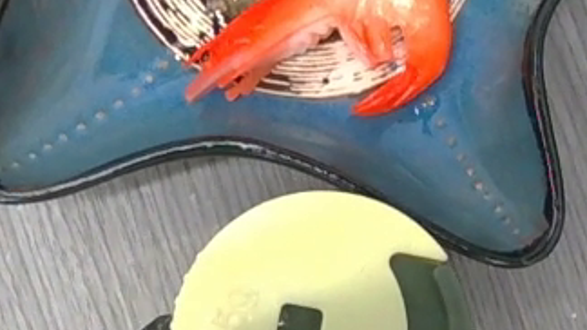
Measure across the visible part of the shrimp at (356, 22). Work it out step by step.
Real span ≈ 5.6 cm
Endpoints: (241, 13), (452, 31)
Span in pixels = √((452 − 241)² + (31 − 13)²) = 212 px
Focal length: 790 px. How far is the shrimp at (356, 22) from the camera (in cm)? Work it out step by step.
Distance from the camera = focal length × real span / span in pixels = 790 × 5.6 / 212 = 20.9 cm
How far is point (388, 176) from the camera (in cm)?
20.2
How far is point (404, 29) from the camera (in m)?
0.208
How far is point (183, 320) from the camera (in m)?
0.122
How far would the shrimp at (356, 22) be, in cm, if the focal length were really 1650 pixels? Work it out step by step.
Distance from the camera = focal length × real span / span in pixels = 1650 × 5.6 / 212 = 43.6 cm
